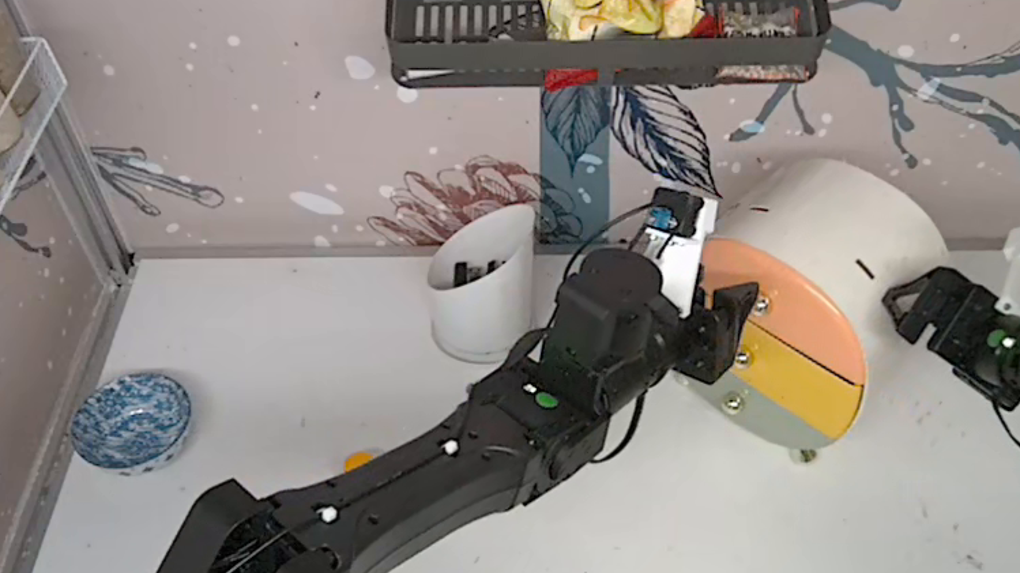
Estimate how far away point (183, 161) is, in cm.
117.3
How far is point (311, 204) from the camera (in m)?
1.22
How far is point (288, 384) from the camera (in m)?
1.08
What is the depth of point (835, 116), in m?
1.16
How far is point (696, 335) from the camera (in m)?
0.75
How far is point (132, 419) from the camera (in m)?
1.05
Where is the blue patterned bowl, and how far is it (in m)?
(132, 422), 1.048 m
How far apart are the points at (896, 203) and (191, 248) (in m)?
0.84
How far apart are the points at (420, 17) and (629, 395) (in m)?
0.46
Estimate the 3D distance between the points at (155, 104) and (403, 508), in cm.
76.0
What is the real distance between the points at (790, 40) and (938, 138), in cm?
36.9
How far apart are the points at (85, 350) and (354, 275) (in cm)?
33.4
